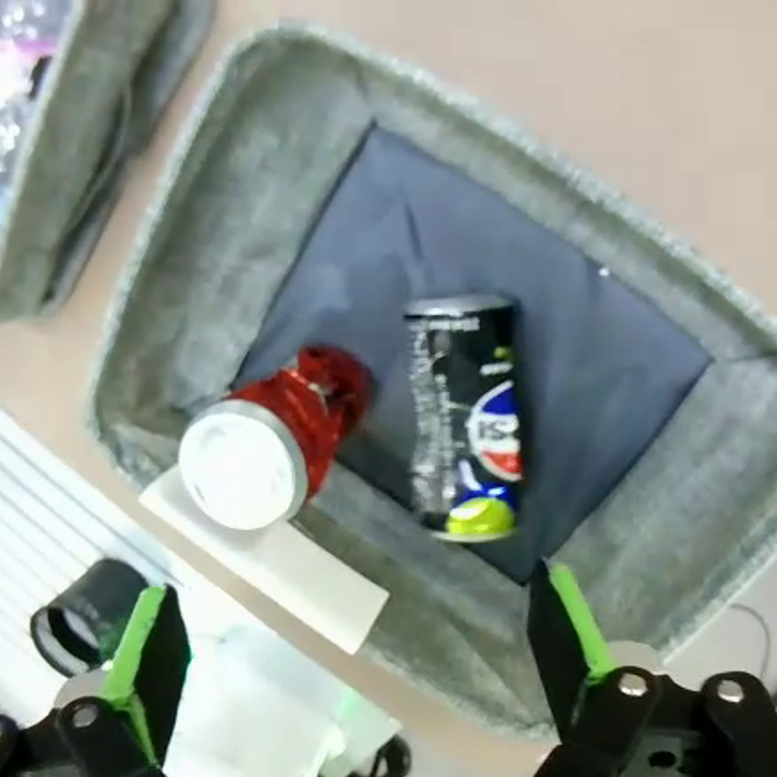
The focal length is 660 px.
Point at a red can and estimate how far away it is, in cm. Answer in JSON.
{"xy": [262, 448], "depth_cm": 23.0}
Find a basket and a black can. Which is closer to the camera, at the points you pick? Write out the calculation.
Basket: pixel (765, 376), depth ~ 25.8 cm
Black can: pixel (462, 414), depth ~ 28.6 cm
Compare the depths: 25.8 < 28.6
Closer: basket
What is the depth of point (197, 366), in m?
0.351
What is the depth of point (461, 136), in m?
0.267
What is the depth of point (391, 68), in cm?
19.5
